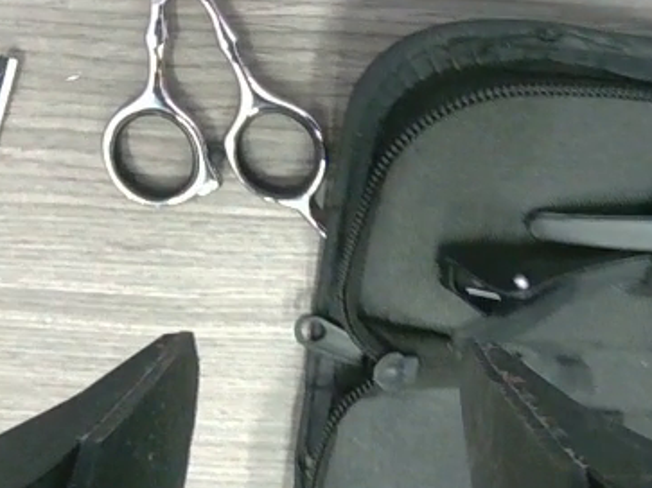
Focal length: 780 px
Of the surface at 97,339 and the surface at 487,381, which sits deeper in the scene? -> The surface at 97,339.
From the camera, how far is the surface at 575,241? I need it in mm. -> 194 mm.
I'd like the distance from the camera to the surface at 112,182. I need it in mm. -> 198 mm.
